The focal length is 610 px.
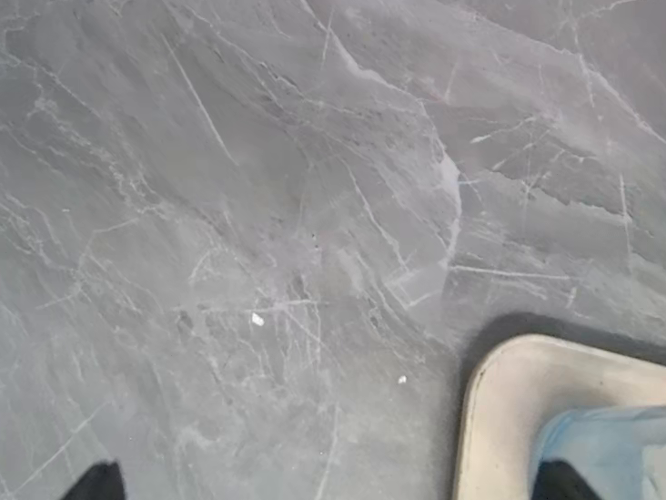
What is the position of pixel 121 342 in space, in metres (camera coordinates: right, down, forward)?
(-0.087, 0.034, 0.261)

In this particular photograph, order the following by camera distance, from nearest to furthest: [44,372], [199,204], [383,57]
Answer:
[44,372]
[199,204]
[383,57]

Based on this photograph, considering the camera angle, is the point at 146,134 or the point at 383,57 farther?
the point at 383,57

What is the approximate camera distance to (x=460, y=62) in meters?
0.32

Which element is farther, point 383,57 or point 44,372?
point 383,57

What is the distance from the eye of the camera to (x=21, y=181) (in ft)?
0.85

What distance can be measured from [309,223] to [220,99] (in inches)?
2.71

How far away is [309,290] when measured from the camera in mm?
282

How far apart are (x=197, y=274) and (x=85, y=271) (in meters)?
0.04

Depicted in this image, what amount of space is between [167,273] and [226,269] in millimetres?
25

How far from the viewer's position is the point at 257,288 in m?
0.28

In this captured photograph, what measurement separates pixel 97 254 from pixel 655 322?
273 mm

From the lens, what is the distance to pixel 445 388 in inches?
11.47

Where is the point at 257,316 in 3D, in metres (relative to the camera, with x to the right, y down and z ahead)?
(-0.034, 0.025, 0.275)

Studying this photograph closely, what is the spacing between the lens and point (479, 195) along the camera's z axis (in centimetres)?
30.7

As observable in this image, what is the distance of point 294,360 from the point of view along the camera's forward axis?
0.28 m

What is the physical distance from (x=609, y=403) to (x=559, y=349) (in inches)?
1.48

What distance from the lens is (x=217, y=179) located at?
0.28m

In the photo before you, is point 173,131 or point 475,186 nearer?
point 173,131

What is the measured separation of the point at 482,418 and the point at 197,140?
174 mm

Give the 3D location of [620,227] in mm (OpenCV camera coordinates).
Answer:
(151, -13, 324)

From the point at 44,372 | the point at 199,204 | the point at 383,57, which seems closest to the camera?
the point at 44,372

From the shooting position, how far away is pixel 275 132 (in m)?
0.29
